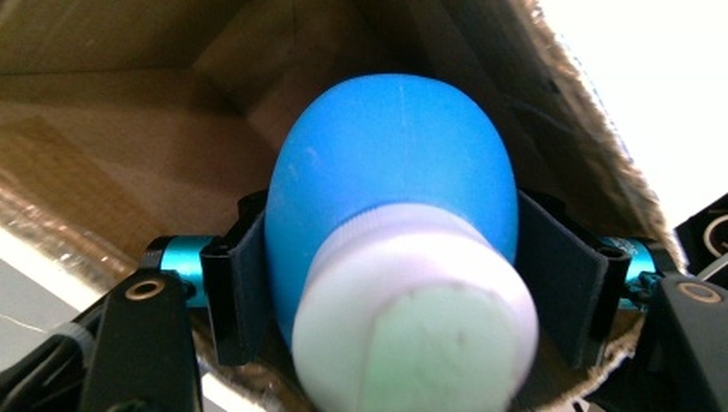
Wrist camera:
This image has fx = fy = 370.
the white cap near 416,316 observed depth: 5.2 centimetres
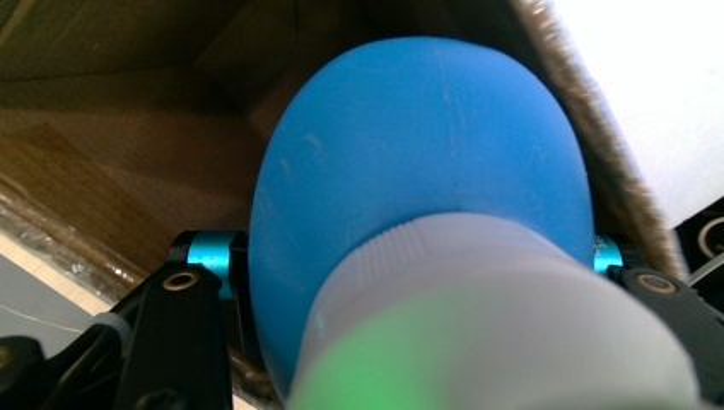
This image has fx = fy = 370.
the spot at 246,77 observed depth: 21.9 centimetres
